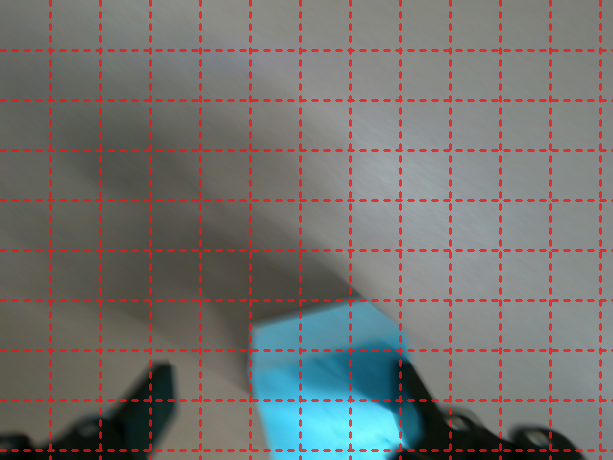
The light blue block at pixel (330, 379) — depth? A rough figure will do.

144 mm

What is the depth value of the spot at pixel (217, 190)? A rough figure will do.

182 mm

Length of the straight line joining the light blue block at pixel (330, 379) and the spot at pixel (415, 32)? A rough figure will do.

157 mm

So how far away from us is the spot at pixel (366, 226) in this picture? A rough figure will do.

188 mm

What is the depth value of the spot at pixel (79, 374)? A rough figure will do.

200 mm

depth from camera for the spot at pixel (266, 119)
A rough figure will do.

176 mm

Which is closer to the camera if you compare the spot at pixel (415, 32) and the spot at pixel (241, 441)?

the spot at pixel (415, 32)

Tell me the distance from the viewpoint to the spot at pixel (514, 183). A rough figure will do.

185 mm

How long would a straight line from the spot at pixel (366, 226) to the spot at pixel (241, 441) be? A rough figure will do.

142 mm

